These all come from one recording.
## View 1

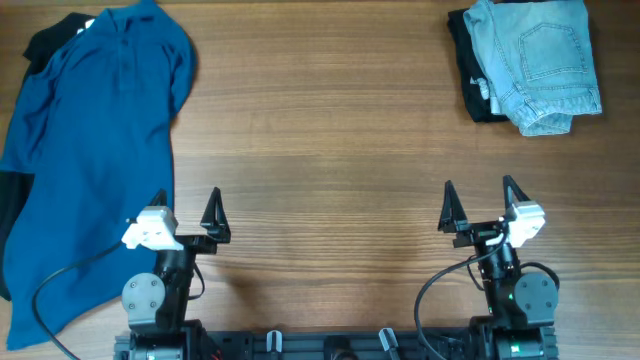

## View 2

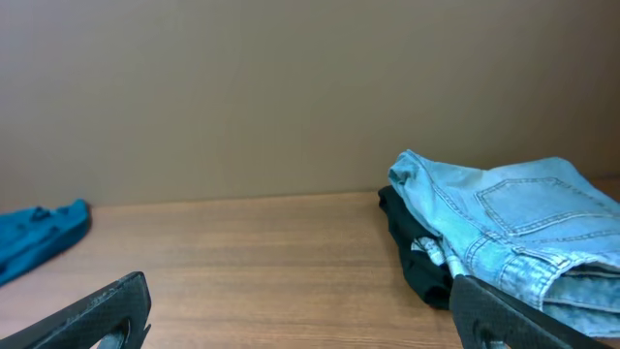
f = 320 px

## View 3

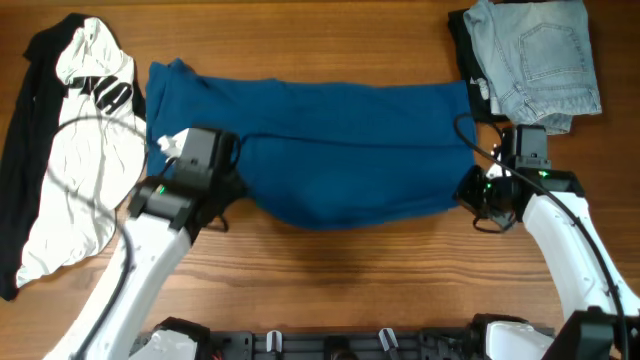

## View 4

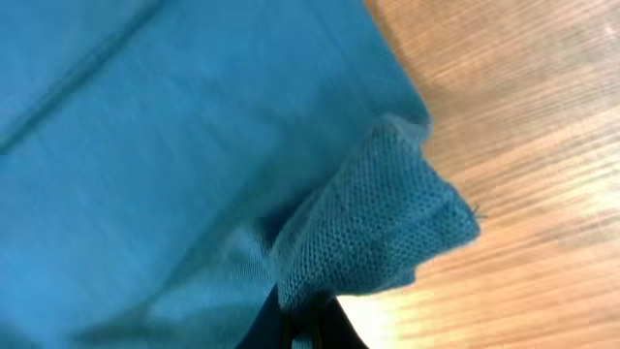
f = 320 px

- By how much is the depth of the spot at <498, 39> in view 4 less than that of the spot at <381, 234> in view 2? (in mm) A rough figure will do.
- 365 mm
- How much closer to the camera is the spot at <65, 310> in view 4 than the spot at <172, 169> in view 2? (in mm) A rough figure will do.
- 426 mm
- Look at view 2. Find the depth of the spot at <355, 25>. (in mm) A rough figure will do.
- 505 mm
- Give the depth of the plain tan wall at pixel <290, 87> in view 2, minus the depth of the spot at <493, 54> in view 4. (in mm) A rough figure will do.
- 442 mm
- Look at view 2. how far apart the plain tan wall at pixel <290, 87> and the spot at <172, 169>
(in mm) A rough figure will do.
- 311 mm
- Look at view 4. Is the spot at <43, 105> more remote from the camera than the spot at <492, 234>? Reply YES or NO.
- YES
